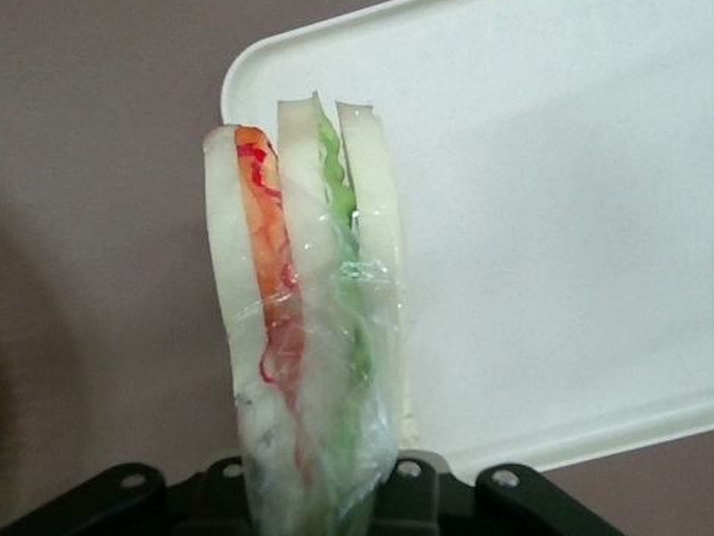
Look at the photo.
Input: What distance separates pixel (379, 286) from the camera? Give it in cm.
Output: 13.7 centimetres.
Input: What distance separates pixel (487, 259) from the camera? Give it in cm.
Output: 30.5 centimetres.
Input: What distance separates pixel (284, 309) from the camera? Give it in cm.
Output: 13.2 centimetres.
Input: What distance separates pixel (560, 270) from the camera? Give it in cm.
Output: 30.5 centimetres.
